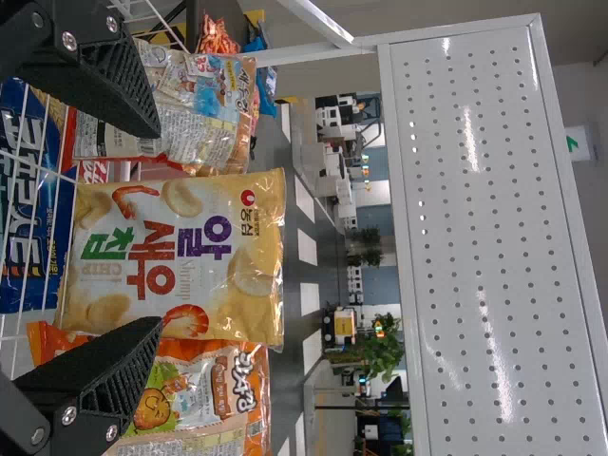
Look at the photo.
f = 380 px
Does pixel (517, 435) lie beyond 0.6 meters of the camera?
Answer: no
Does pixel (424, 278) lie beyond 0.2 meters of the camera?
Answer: yes
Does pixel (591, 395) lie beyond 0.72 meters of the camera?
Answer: no
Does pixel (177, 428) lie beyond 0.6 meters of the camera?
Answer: no
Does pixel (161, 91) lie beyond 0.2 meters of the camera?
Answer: yes
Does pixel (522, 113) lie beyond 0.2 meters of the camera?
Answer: yes
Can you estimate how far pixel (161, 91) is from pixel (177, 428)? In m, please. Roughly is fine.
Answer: 0.34 meters
